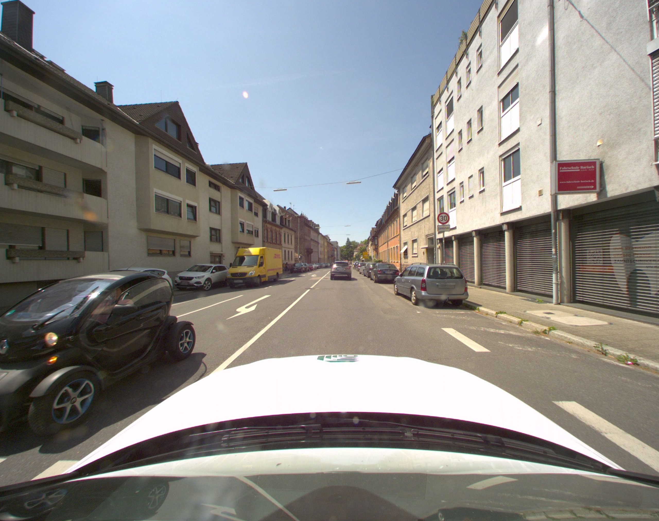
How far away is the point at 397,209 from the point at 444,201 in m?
14.3

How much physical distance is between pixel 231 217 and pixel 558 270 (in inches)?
1053

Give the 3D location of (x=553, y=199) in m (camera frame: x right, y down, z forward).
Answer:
(6.64, -1.78, 7.26)

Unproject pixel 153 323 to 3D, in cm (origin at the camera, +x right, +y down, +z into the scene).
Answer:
(-247, 87, 356)

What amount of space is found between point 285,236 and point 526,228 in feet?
137

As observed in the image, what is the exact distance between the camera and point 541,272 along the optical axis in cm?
856

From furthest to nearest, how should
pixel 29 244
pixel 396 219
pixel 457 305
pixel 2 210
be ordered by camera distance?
pixel 396 219
pixel 29 244
pixel 2 210
pixel 457 305

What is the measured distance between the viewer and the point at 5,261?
375 inches

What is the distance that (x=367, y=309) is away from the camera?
7752 millimetres

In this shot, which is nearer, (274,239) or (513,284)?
(513,284)

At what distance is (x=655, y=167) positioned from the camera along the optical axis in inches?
191

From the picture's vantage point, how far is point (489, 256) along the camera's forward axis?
11.9 m

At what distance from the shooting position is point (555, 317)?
5.87m

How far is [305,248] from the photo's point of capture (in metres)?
65.2

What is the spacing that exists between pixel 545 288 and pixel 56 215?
773 inches

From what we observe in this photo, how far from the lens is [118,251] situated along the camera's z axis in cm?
1428

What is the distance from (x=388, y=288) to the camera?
558 inches

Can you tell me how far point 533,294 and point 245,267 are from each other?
14.7 metres

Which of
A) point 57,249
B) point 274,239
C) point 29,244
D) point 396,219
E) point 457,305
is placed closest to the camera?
point 457,305

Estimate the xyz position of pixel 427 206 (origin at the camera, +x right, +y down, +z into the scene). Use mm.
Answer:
(7692, -4157, 19454)

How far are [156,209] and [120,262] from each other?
13.9 ft

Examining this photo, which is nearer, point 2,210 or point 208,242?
point 2,210
